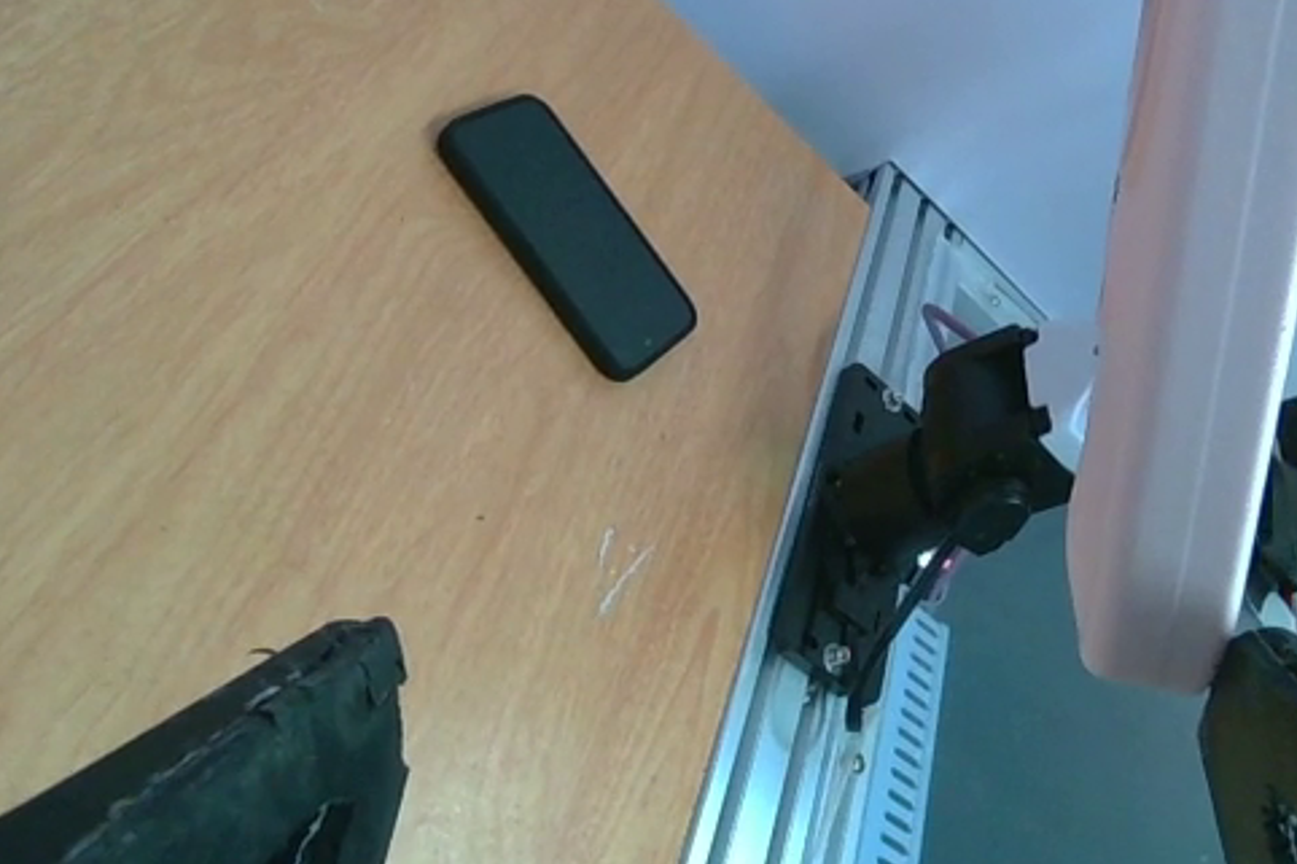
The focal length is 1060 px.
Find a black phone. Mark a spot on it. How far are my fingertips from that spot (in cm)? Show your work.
Where the fingertips would meet: at (803, 685), depth ≈ 9.5 cm
Black phone: at (509, 152), depth ≈ 51.5 cm
Ahead = object depth − fingertip depth = 51.5 − 9.5 = 42.0 cm
Right of the fingertips ≈ -14.1 cm
Down from the fingertips ≈ -11.2 cm
Straight-line distance = √(ahead² + right² + down²) = √(42.0² + (-14.1)² + (-11.2)²) = 45.7 cm
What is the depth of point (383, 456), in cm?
41.0
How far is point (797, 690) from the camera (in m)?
0.51
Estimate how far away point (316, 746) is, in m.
0.08
